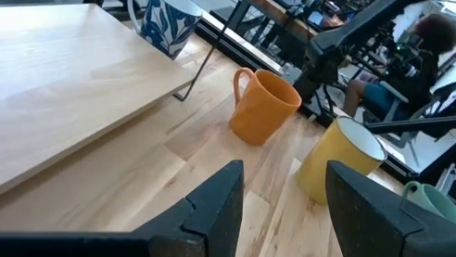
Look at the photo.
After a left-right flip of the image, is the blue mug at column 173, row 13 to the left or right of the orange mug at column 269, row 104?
right

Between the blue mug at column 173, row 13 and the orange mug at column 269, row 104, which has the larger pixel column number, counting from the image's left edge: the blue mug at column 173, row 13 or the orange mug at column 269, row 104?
the orange mug

